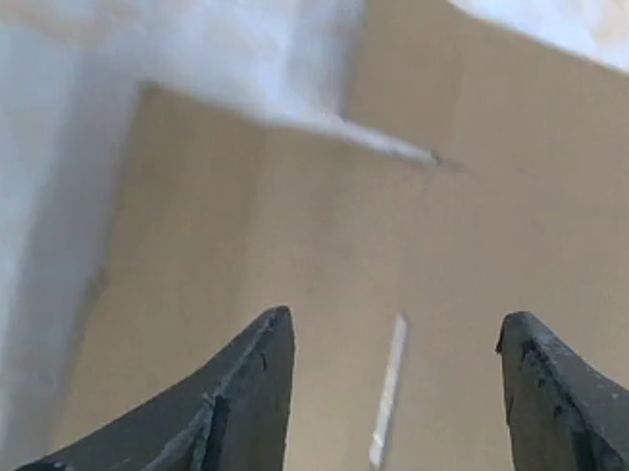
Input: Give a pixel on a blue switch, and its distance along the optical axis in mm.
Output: I can't answer that: there isn't a blue switch in the photo.
